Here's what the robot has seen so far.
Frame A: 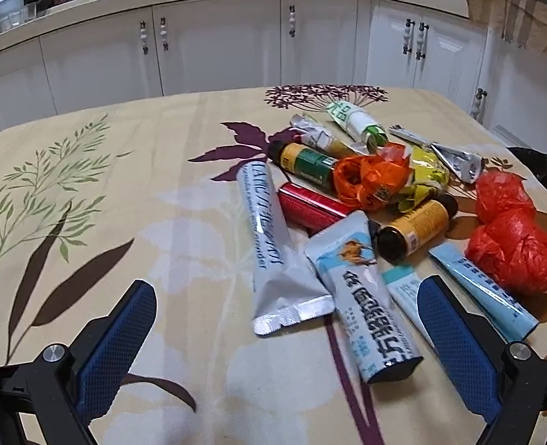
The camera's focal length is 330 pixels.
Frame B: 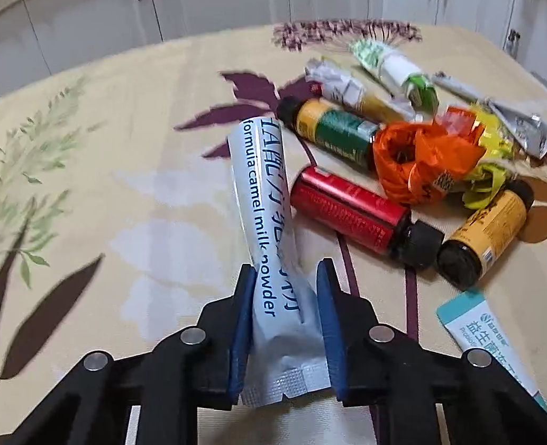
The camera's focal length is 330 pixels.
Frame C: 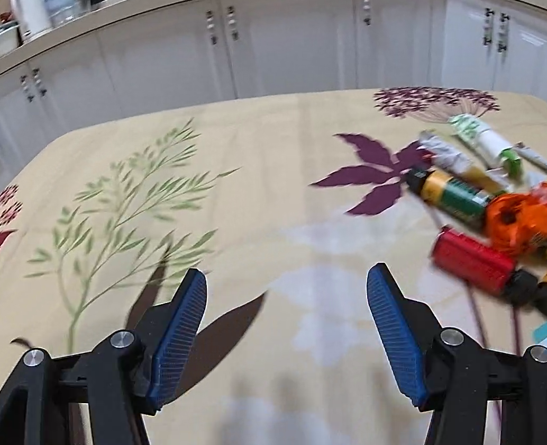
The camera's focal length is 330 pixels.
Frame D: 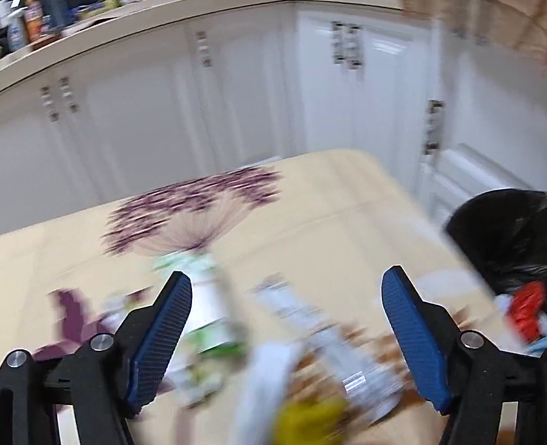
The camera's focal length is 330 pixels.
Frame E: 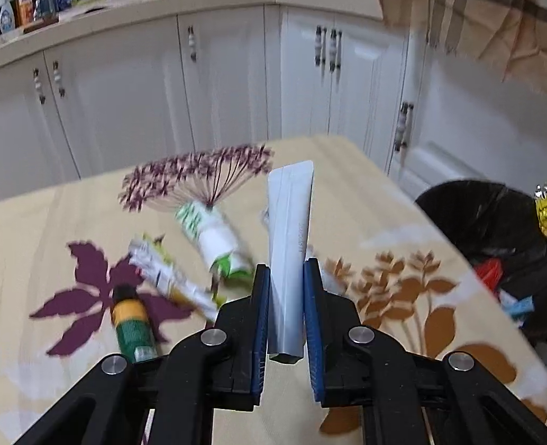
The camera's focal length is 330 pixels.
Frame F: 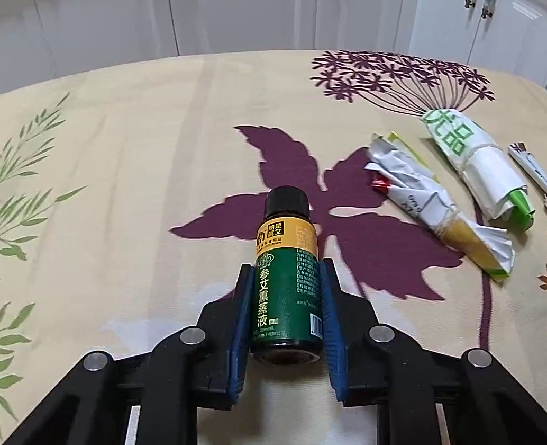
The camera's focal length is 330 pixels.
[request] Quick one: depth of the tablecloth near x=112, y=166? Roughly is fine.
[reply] 7 in
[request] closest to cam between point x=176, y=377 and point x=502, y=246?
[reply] point x=176, y=377
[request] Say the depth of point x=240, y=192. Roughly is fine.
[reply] 6 in
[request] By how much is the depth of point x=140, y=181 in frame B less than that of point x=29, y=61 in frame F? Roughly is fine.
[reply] 22 in
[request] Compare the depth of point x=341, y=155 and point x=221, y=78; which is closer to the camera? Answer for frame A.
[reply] point x=341, y=155
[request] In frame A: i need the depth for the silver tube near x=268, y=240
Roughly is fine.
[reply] 7 in
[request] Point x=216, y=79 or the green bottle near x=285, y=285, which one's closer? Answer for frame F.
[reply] the green bottle near x=285, y=285
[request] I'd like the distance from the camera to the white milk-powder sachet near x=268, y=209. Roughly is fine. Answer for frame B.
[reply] 5 in
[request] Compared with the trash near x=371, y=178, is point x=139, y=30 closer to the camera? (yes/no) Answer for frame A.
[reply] no
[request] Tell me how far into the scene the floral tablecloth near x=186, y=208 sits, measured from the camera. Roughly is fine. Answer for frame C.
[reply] 10 in
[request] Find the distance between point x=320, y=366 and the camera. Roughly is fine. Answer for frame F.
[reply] 4 in
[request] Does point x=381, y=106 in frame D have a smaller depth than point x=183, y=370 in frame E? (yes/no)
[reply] no
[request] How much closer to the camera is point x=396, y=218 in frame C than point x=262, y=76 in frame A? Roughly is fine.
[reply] 35 in
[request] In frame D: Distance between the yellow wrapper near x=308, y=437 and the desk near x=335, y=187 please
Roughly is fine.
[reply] 8 in
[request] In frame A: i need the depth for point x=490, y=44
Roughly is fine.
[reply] 21 in
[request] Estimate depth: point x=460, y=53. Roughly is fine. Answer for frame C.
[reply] 34 in
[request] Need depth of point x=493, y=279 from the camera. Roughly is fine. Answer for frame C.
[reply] 6 in
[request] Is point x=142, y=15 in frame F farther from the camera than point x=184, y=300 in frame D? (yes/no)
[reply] yes
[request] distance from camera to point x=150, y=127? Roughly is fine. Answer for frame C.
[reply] 15 in
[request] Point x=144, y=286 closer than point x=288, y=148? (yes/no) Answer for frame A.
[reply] yes
